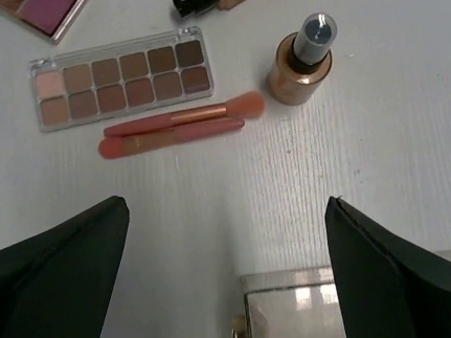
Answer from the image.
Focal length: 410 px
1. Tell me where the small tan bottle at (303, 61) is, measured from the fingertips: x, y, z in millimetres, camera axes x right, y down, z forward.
42, -76, 92
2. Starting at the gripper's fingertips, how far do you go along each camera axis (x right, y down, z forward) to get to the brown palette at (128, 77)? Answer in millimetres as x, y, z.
-78, -78, 152
